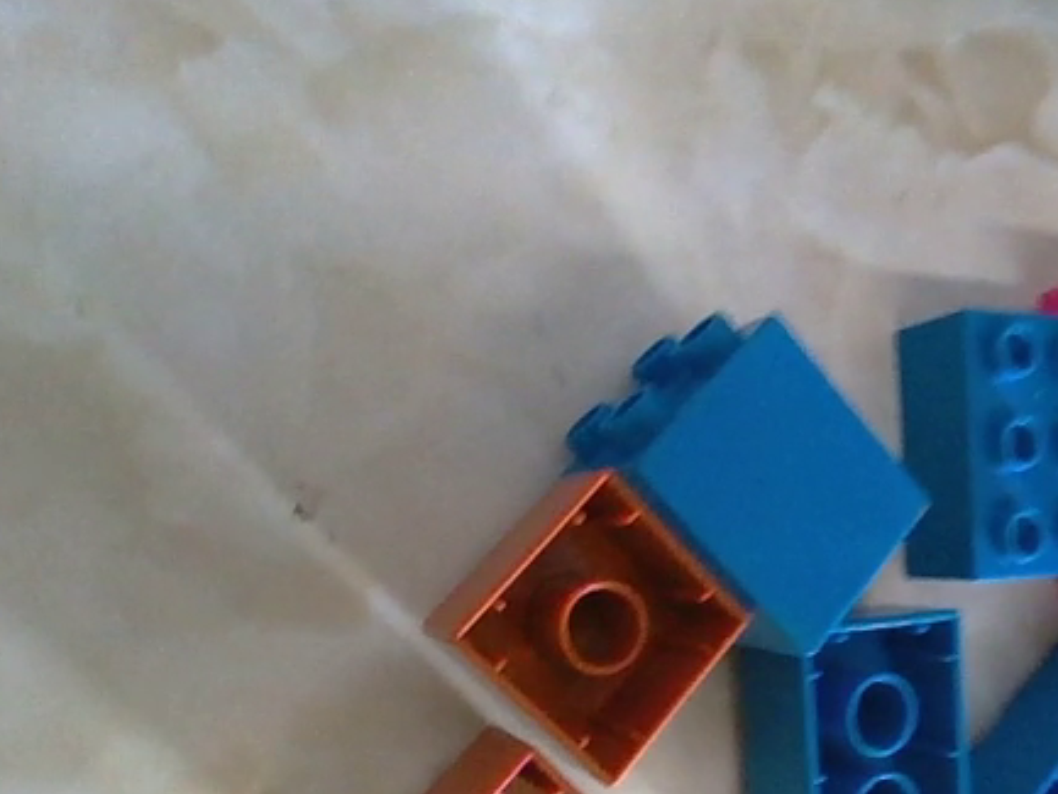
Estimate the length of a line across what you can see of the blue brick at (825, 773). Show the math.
Actual size: about 3.8 cm
Endpoints: (740, 778), (967, 765)
Apparent size = sqrt((967 - 740)^2 + (778 - 765)^2) = 227 px
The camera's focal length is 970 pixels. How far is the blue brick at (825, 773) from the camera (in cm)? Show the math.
Distance = focal length * actual size / apparent size = 970 * 3.8 / 227 = 16.2 cm
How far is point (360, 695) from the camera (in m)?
0.140
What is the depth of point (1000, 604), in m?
0.194
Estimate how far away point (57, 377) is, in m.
0.124
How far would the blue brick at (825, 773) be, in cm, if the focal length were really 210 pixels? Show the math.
Distance = focal length * actual size / apparent size = 210 * 3.8 / 227 = 3.5 cm
